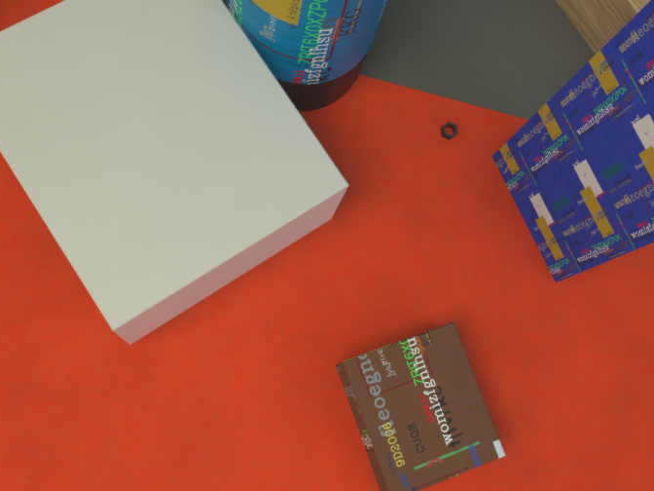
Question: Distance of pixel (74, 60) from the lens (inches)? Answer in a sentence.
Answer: The camera is separated from pixel (74, 60) by 15.0in.

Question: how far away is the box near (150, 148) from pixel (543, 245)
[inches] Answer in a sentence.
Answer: Taking depth into account, pixel (543, 245) and the box near (150, 148) are 9.6in apart.

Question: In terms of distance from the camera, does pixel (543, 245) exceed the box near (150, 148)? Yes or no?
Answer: Yes.

